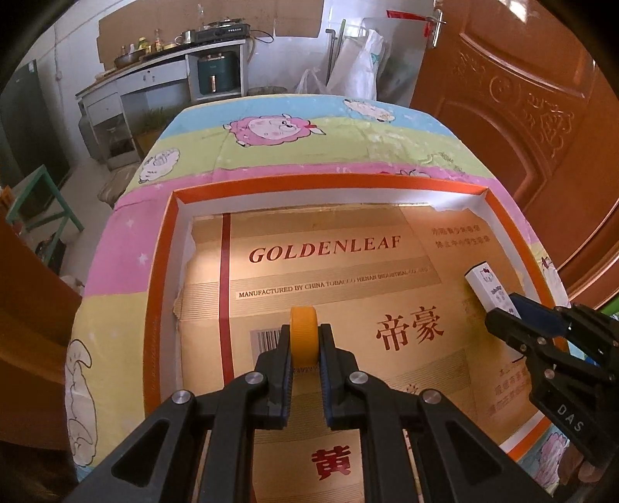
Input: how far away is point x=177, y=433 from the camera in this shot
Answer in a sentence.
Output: The distance from the camera to point x=177, y=433 comes out to 4.4 cm.
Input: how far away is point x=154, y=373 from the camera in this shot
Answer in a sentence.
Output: In camera coordinates, point x=154, y=373 has a depth of 9.3 cm.
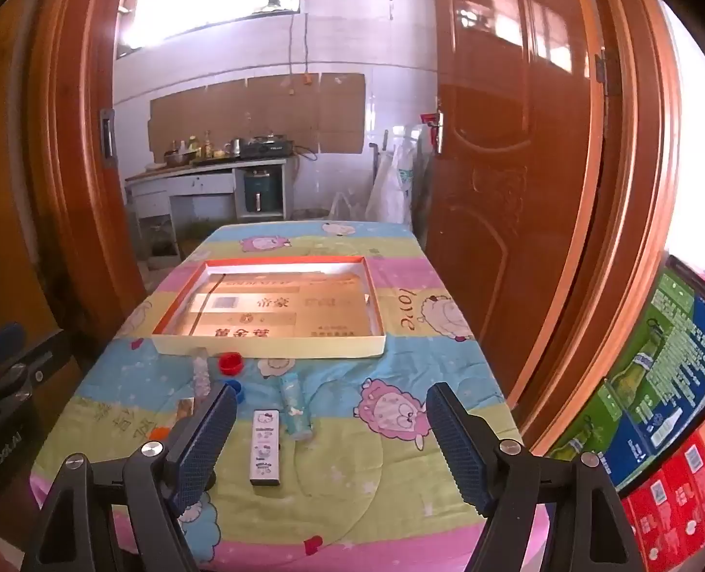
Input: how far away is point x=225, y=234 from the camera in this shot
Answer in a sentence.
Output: The distance from the camera to point x=225, y=234 comes out to 74.8 cm.
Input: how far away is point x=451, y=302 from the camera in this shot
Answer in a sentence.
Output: In camera coordinates, point x=451, y=302 has a depth of 47.9 cm.
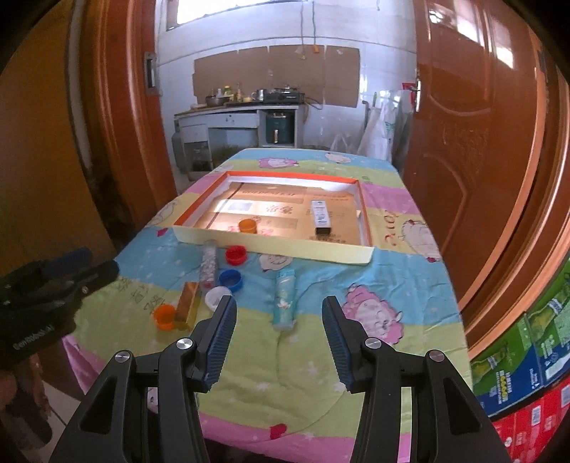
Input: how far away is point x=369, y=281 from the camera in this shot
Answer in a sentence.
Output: The distance from the camera to point x=369, y=281 comes out to 26.4 cm.
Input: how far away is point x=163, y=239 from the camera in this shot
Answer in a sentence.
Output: In camera coordinates, point x=163, y=239 has a depth of 33.8 cm.
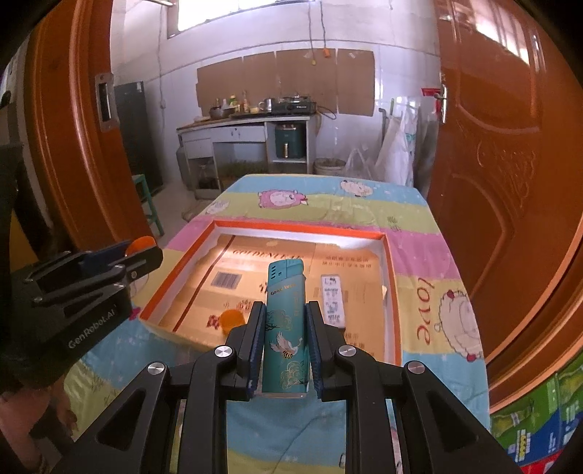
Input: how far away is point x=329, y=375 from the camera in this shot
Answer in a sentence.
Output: The distance from the camera to point x=329, y=375 comes out to 7.2 cm.
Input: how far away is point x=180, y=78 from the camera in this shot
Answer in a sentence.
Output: In camera coordinates, point x=180, y=78 has a depth of 177.9 cm.
